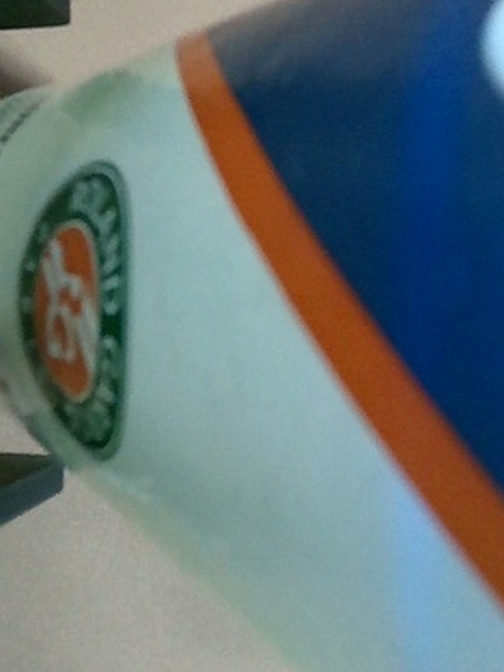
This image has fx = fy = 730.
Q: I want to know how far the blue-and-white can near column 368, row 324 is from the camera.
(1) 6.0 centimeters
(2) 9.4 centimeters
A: (2) 9.4 centimeters
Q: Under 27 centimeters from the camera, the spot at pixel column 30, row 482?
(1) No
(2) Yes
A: (2) Yes
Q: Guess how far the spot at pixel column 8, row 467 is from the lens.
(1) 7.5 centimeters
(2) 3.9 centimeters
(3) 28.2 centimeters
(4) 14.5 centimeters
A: (4) 14.5 centimeters
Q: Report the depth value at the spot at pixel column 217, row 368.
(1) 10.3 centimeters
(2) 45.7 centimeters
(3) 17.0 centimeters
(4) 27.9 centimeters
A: (1) 10.3 centimeters
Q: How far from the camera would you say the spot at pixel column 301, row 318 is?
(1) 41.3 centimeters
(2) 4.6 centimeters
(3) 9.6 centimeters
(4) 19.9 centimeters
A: (3) 9.6 centimeters
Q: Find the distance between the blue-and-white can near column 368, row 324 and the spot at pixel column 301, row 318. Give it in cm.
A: 0.9 centimeters
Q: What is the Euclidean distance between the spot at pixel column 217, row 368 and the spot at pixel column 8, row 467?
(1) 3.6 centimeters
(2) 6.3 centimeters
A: (2) 6.3 centimeters
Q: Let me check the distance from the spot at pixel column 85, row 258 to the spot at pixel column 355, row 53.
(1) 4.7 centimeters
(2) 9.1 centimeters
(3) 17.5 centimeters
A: (1) 4.7 centimeters
